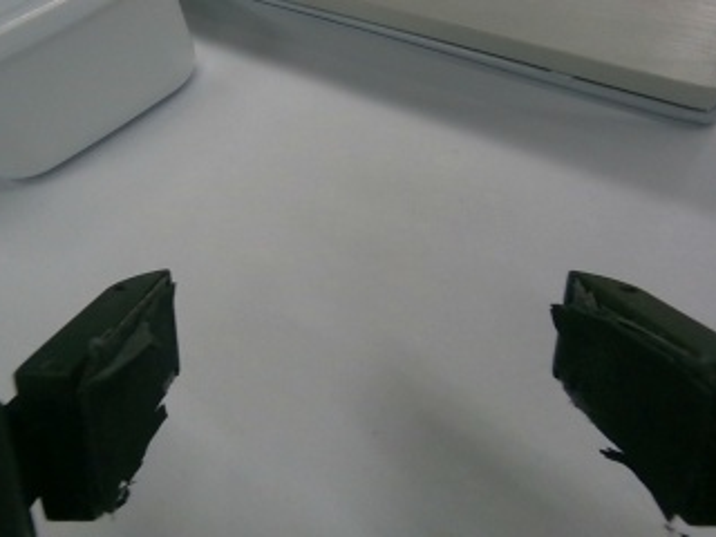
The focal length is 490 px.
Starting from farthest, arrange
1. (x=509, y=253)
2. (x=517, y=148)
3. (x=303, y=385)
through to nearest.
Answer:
(x=517, y=148) > (x=509, y=253) > (x=303, y=385)

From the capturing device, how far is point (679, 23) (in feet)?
0.693

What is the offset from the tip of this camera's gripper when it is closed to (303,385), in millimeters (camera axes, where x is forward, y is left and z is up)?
(39, 18, -30)

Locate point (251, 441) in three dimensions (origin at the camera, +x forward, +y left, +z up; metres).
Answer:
(0.143, 0.032, -0.052)

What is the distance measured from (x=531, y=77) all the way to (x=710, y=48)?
6.5cm

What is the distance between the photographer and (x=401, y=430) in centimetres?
14.2

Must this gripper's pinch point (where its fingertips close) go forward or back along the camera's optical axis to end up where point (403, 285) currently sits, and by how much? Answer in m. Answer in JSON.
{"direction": "forward", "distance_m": 0.056}

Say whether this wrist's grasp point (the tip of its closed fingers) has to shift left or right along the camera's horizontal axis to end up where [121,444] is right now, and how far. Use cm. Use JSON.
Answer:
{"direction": "left", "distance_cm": 3.6}

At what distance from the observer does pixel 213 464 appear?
0.459 ft

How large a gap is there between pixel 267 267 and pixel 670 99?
0.551ft

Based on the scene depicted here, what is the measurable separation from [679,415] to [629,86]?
17.2 cm

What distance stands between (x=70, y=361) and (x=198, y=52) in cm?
24.0

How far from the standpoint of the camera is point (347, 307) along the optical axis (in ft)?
0.544

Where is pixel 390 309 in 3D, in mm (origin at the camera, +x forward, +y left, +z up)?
(164, -11, -14)

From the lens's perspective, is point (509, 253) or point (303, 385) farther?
point (509, 253)

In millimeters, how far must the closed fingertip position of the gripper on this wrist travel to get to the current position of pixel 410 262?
64

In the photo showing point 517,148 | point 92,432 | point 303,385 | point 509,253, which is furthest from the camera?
point 517,148

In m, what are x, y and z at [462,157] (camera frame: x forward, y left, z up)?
(0.200, -0.042, 0.045)

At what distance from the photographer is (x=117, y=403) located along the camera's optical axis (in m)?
0.068

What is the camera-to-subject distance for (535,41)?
0.694ft

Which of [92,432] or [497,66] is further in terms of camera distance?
[497,66]

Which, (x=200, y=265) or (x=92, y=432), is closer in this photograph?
(x=92, y=432)

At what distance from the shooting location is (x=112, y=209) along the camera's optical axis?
0.198m

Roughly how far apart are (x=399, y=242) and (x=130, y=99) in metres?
0.145

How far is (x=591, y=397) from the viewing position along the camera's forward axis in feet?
0.290

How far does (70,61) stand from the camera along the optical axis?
0.188 m

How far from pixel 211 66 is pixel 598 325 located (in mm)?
233
